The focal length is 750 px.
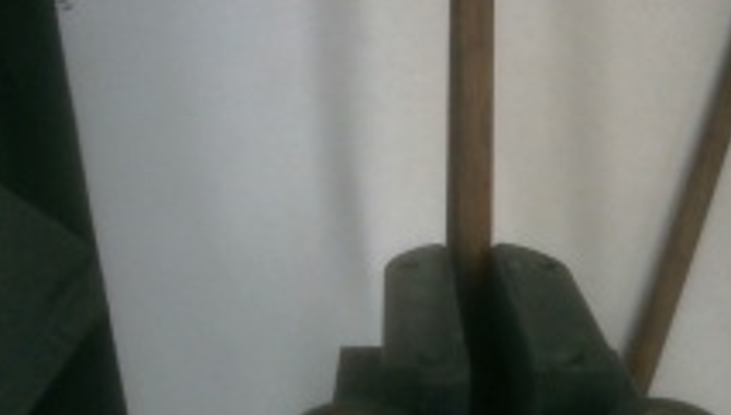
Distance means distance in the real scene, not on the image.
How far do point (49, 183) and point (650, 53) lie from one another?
0.557ft

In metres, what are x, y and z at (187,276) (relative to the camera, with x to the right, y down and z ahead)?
(-0.038, 0.015, 0.164)

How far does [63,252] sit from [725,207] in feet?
0.59

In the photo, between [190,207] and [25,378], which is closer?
[190,207]

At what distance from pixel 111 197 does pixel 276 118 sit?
0.04 m

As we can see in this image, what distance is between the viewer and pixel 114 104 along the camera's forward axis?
0.539 ft

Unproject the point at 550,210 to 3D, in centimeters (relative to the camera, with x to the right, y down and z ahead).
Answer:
(4.1, 0.1, 16.4)

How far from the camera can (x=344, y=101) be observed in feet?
0.54

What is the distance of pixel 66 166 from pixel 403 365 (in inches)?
7.04

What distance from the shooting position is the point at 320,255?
164 millimetres

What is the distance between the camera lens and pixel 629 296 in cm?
16.4

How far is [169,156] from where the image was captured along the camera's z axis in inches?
6.46

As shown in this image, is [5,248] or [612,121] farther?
[5,248]

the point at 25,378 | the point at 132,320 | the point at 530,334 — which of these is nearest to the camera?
the point at 530,334

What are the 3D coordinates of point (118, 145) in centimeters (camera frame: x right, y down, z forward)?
(-5.3, -1.3, 16.4)

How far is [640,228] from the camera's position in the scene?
0.17 metres

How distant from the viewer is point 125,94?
0.16m

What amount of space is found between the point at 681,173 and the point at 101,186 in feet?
0.42

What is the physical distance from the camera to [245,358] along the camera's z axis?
16.3 cm

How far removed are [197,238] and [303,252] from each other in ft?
0.08

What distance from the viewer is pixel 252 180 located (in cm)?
16.4

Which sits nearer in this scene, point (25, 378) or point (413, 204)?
point (413, 204)

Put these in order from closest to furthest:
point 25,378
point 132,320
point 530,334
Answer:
point 530,334 → point 132,320 → point 25,378
